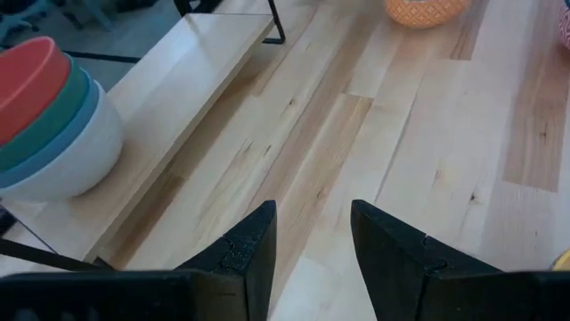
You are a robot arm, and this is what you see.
If the camera pans left, does the light blue bowl at 22,170 leave the frame earlier or later than whatever is at the centre right now? later
Using clock directions with 12 straight ahead, is the light blue bowl at 22,170 nearer 3 o'clock or 9 o'clock for someone in front of the camera facing it? 3 o'clock
